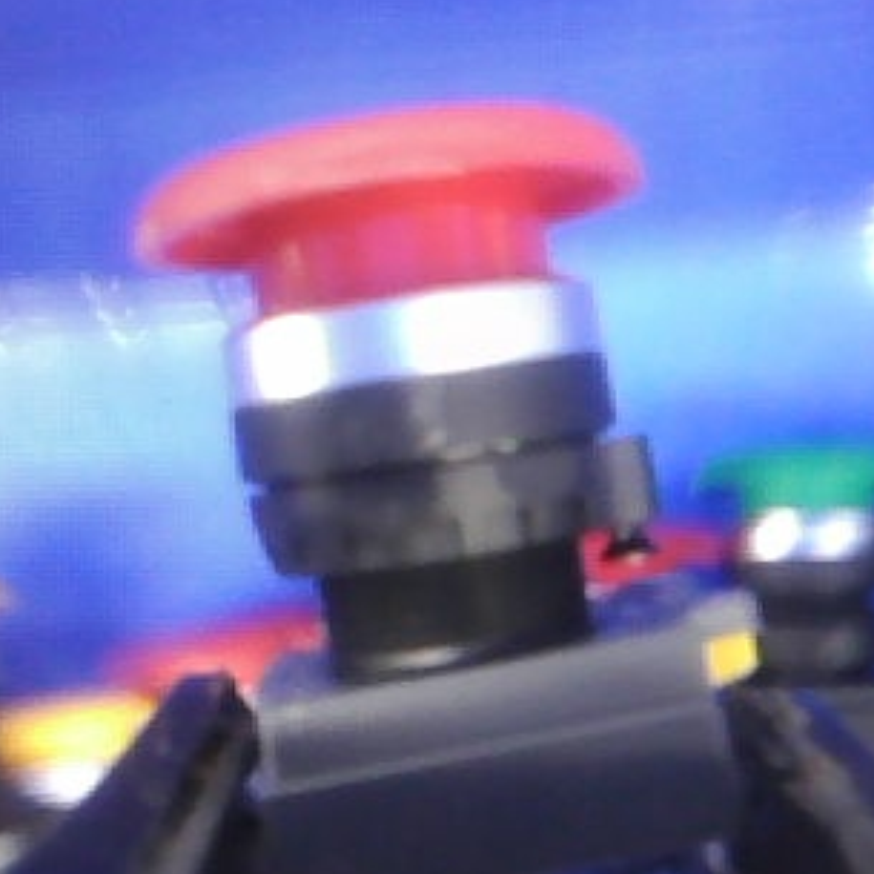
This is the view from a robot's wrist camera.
Input: Can you estimate how wide the large red mushroom-head button @ (382, 204) actually is?
Output: 1.3 centimetres
Input: Okay, and how long is the large red mushroom-head button @ (382, 204)?
Output: 4.0 centimetres
Input: what is distance of the large red mushroom-head button @ (382, 204) to the camera
Output: 10.4 centimetres
